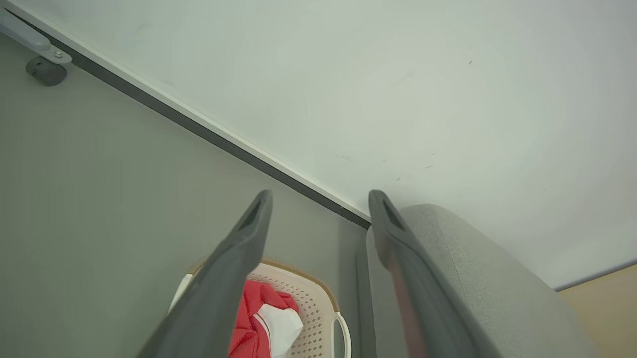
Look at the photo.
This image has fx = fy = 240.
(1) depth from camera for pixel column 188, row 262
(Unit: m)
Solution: 0.489
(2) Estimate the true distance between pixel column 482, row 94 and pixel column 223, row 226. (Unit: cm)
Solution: 71.0
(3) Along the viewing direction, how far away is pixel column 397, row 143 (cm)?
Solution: 67.4
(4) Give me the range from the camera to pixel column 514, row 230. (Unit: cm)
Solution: 91.5
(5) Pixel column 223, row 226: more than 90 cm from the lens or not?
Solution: No
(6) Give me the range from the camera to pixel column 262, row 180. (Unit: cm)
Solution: 73.9
